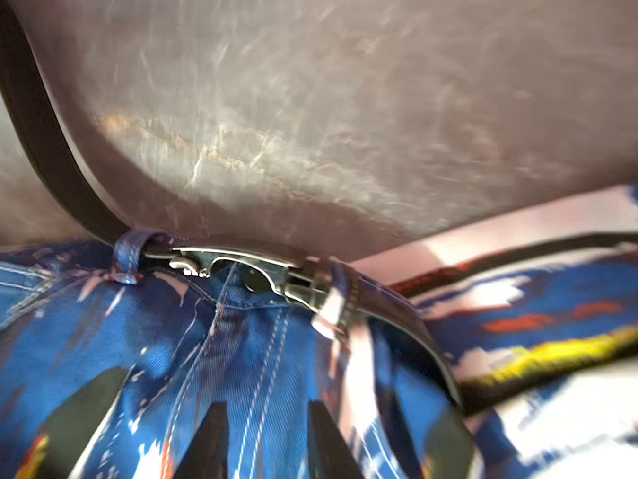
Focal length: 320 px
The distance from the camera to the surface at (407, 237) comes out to 196 mm.
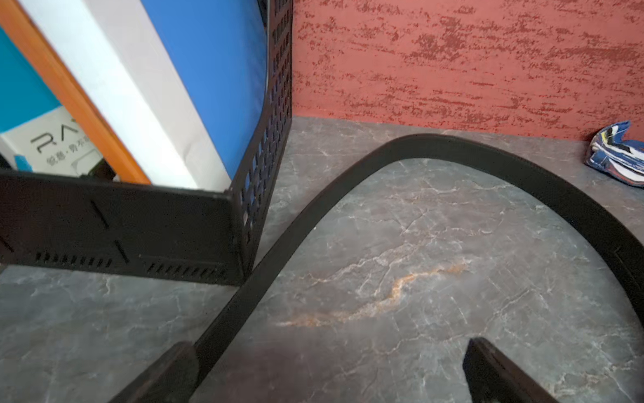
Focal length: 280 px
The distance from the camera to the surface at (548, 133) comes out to 452 mm.
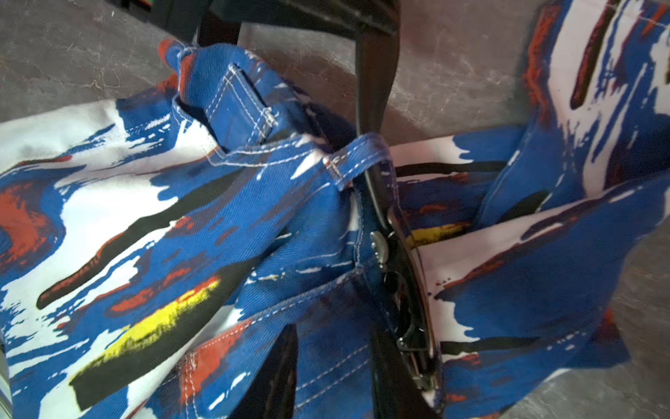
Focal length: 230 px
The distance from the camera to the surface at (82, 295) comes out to 142 mm.
